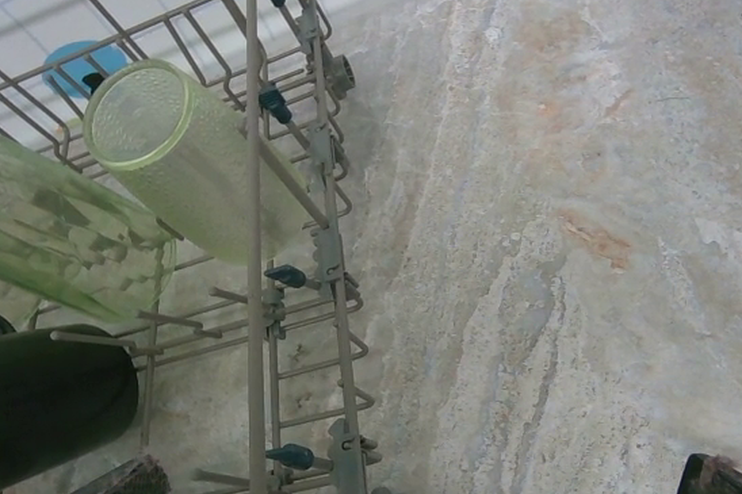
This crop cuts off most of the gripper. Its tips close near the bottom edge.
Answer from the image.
If the end effector should aim straight at the rack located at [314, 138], what in-plane move is needed? A rough figure will do.
Answer:
Move the gripper 6 cm left and 2 cm up.
Is the black handled mug within a radius of 46 cm around the gripper fingertips?
Answer:
yes
How far ahead of the fingertips, along the approach axis, is the rack? A rough figure will do.
Answer:
The rack is 25 cm ahead.
